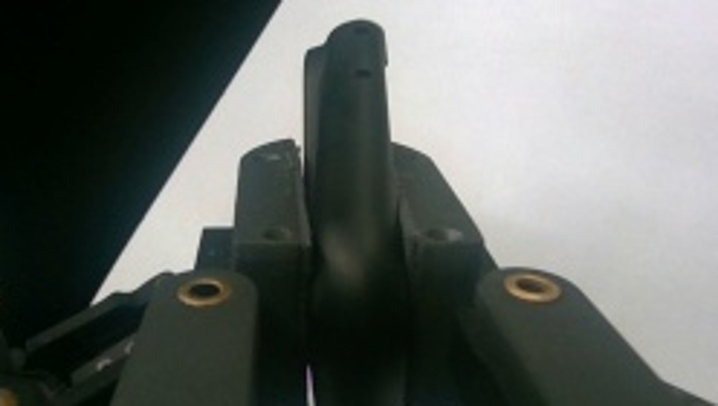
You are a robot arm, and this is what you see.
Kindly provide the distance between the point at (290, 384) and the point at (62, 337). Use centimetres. about 13.6 centimetres
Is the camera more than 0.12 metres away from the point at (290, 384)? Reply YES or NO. NO
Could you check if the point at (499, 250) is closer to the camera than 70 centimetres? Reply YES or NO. YES
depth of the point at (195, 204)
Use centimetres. about 46.6 centimetres
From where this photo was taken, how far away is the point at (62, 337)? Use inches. about 7.5 inches
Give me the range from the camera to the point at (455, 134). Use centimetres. about 32.8 centimetres
